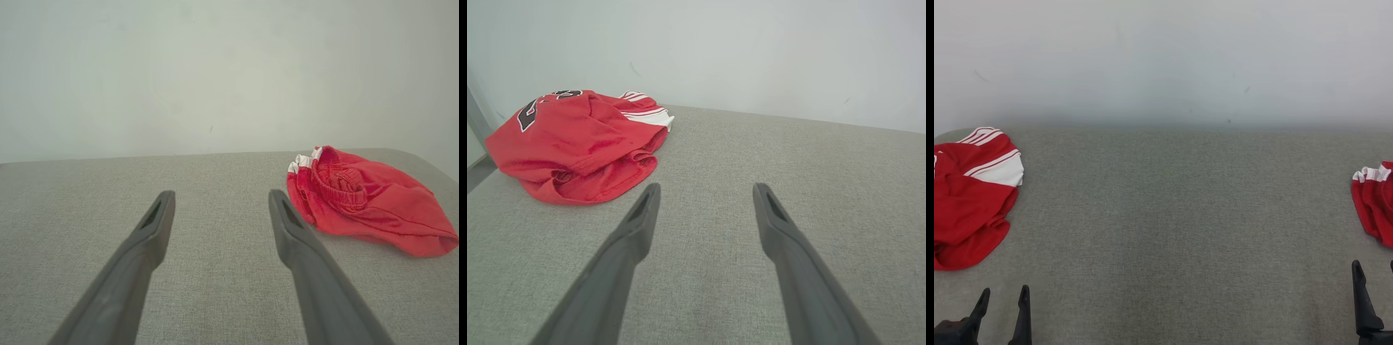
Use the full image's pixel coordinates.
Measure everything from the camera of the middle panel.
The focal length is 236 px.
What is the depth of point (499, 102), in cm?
66.9
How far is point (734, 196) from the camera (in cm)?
26.1
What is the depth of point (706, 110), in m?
0.448
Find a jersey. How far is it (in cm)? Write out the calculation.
Pixel: (580, 144)
Opposite edges: (486, 147), (658, 147)
Apparent size = 658 - 486 = 172 px
True size ≈ 20.5 cm
Depth = focal length × true size / apparent size = 236 × 20.5 / 172 = 28.1 cm
